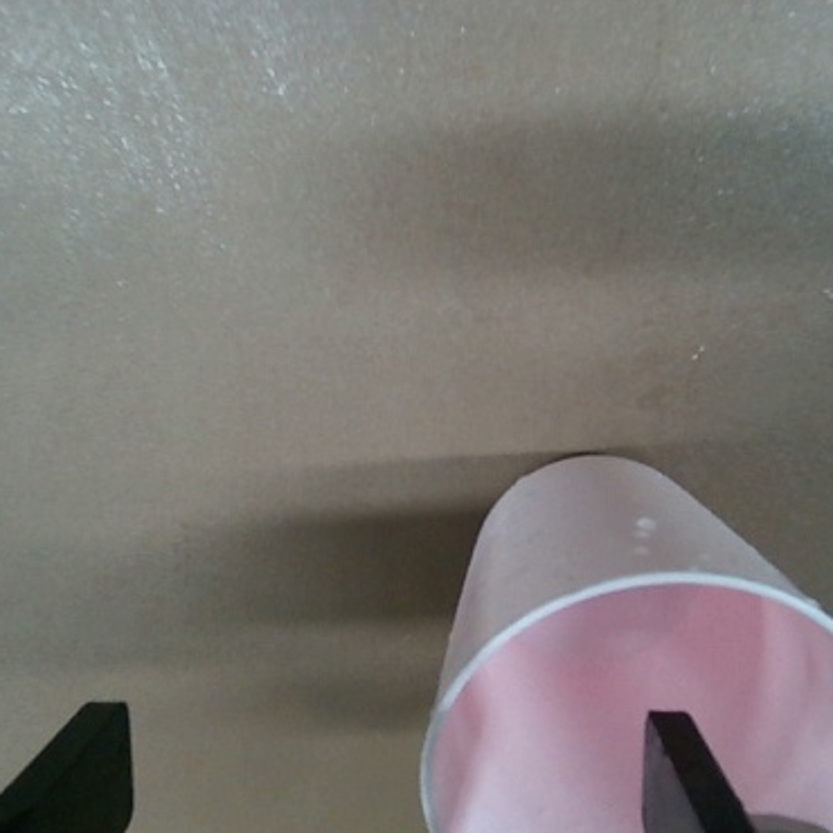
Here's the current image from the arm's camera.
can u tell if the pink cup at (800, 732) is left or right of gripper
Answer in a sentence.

To bring the tool in line with the pink cup at (800, 732), nudge it right.

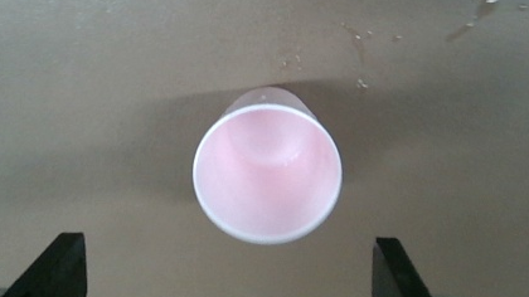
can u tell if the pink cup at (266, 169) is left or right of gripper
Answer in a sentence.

To bring the tool in line with the pink cup at (266, 169), nudge it right.

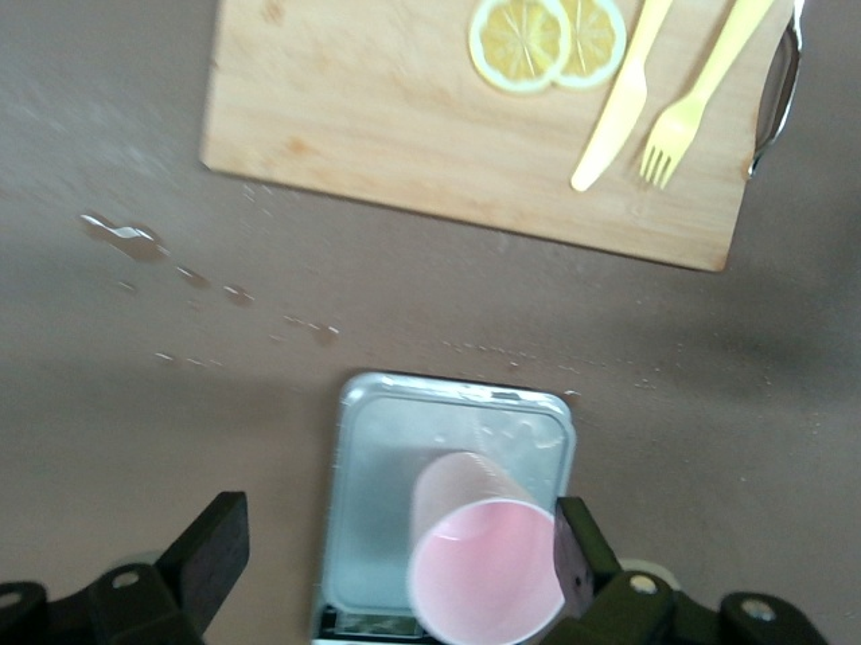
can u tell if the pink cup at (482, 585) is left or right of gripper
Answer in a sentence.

To bring the tool in line with the pink cup at (482, 585), nudge it right.

